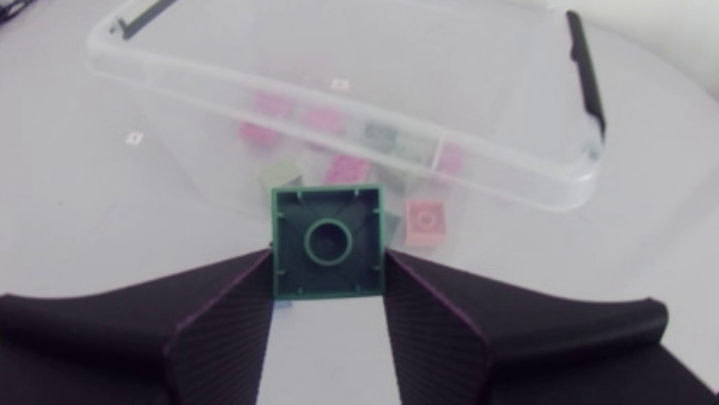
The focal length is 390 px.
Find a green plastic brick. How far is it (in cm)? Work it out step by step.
Pixel: (325, 217)
Endpoints: (327, 186), (329, 297)
Span in the image = sqrt((329 - 327)**2 + (297 - 186)**2) = 111 px
Physical span ~ 3.0 cm
Distance = focal length * physical span / span in the image = 390 * 3.0 / 111 = 10.5 cm
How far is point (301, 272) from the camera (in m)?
0.10
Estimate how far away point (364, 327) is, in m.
0.26
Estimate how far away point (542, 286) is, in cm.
27.5
